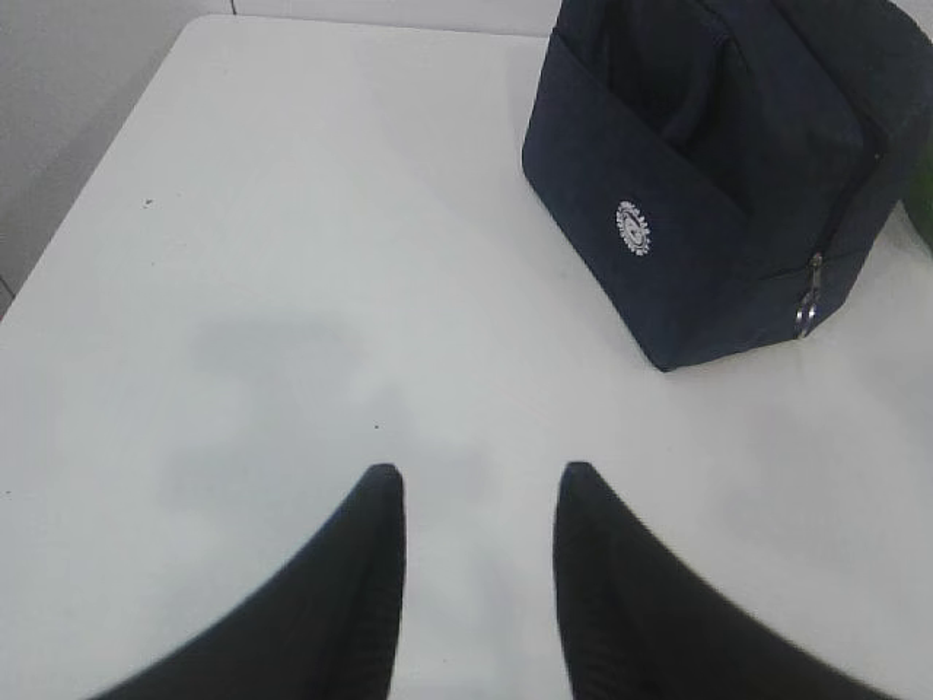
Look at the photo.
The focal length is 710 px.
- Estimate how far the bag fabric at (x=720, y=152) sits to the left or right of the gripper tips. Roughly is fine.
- right: 10 centimeters
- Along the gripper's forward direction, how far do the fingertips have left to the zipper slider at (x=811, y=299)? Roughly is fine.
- 23 centimeters
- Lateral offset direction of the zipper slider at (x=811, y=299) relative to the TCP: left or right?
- right
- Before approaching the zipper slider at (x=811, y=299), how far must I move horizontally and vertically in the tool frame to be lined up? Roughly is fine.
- right: 16 centimeters, then down: 4 centimeters
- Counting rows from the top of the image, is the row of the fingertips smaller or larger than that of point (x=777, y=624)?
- smaller
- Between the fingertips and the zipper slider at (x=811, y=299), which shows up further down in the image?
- the fingertips
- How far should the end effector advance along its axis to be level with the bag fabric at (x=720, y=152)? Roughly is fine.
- 21 centimeters
